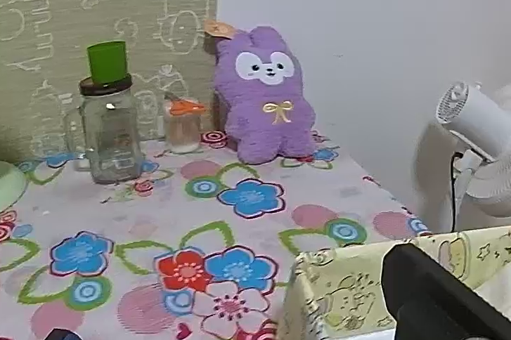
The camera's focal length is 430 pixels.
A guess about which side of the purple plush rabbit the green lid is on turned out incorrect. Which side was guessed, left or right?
Right
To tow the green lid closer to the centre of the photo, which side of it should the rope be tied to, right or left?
Right
